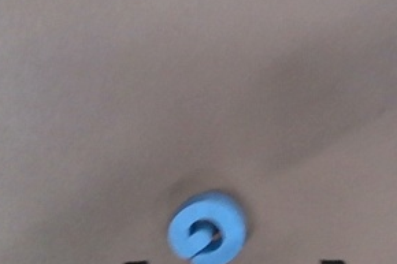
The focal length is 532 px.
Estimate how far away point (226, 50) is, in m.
0.214
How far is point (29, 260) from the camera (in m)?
0.233
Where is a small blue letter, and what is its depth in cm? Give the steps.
Position in the image: (207, 233)
Edge pixels: (182, 258), (237, 202)
Span in pixels = √((237 − 182)² + (258 − 202)²) = 78 px
Physical span ≈ 3.3 cm
Depth = focal length × physical span ÷ span in pixels = 532 × 3.3 ÷ 78 = 22.5 cm
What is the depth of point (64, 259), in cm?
23.3
